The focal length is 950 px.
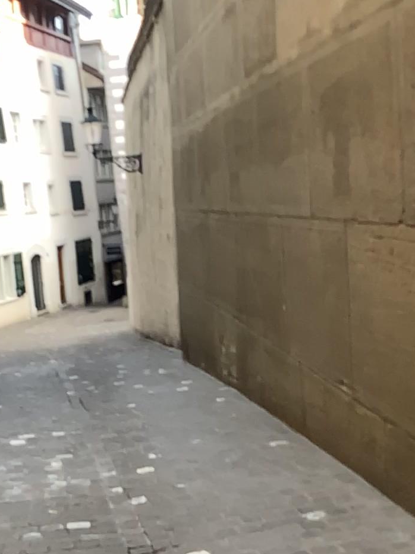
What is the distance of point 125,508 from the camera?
4.58 m

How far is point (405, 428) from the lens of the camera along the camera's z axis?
13.7 ft

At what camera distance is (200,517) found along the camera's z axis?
14.3 feet

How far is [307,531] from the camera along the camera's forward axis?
4008 mm

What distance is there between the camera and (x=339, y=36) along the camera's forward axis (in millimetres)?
4673

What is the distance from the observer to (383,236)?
14.0 feet
